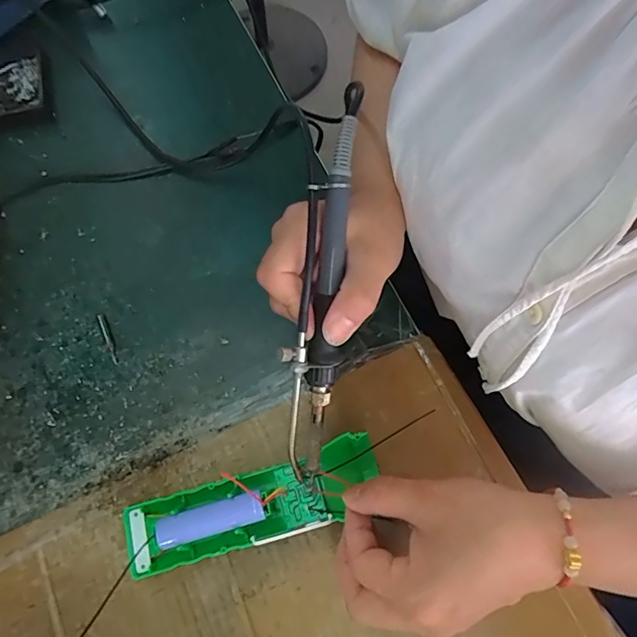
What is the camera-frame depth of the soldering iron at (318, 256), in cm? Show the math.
Edges: (348, 83), (315, 473)
Real size parallel to the image plane ≈ 21.1 cm
Size in the image = √((348 − 315)² + (473 − 83)²) = 391 px
Focal length ≈ 460 px
Depth = focal length × real size ÷ size in the image = 460 × 21.1 ÷ 391 = 24.8 cm
